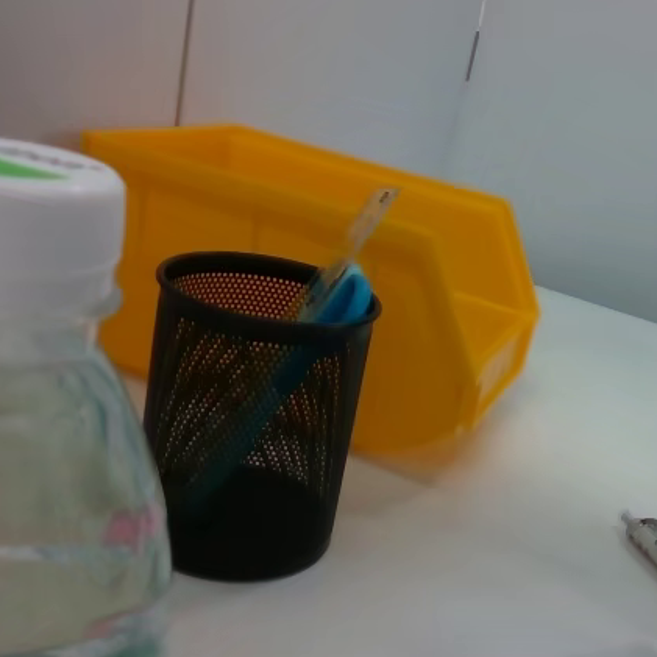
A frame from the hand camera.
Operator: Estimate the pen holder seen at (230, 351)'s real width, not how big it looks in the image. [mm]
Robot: It measures about 75 mm.
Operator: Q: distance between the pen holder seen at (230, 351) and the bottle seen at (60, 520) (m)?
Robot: 0.187 m
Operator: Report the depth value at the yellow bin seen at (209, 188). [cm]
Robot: Maybe 45.2 cm.
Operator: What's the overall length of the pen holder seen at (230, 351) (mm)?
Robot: 130 mm or so.
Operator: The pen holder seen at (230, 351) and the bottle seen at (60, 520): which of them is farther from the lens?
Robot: The pen holder, I'd say.
